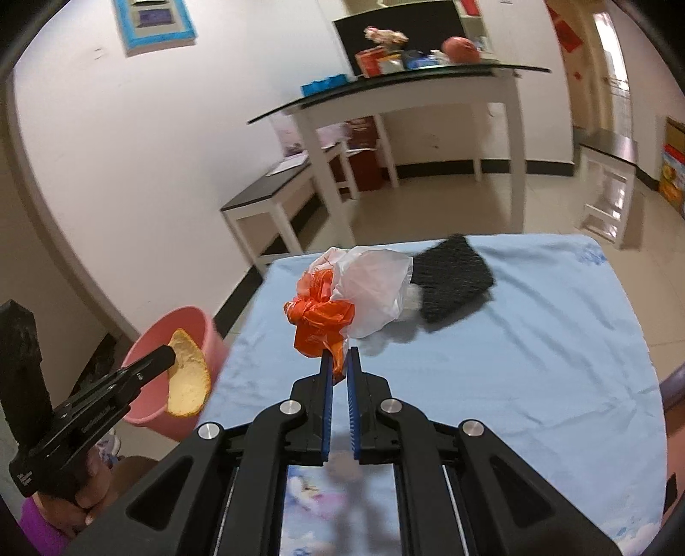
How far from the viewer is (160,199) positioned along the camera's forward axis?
798mm

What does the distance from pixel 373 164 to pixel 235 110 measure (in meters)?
1.009

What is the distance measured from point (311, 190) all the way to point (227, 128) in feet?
2.738

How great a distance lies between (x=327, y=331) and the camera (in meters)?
0.124

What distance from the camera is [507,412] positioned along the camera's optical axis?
172 mm

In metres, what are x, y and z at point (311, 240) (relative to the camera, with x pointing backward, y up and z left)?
(-1.547, 0.298, 0.173)

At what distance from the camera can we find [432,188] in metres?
1.581

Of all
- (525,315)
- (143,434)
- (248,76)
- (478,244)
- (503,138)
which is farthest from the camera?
(503,138)

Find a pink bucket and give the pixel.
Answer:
(189, 327)

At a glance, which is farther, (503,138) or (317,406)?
(503,138)

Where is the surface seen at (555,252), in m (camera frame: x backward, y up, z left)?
(-0.255, 0.048, -0.278)

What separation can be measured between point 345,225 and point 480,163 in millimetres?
1266

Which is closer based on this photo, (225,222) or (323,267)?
(323,267)

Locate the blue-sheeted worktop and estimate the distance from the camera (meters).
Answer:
(535, 342), 0.204 meters

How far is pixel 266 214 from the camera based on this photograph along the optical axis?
1.377m

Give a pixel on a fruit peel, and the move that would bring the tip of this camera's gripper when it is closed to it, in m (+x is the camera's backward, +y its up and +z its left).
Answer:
[189, 381], offset (-0.047, -0.036, 0.122)

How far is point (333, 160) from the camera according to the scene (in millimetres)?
1707

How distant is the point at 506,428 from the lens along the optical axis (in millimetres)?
163

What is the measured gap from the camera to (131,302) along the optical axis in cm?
71.3

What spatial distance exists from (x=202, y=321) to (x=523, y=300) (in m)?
0.454

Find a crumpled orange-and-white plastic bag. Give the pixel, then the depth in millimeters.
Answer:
(343, 304), 124 millimeters
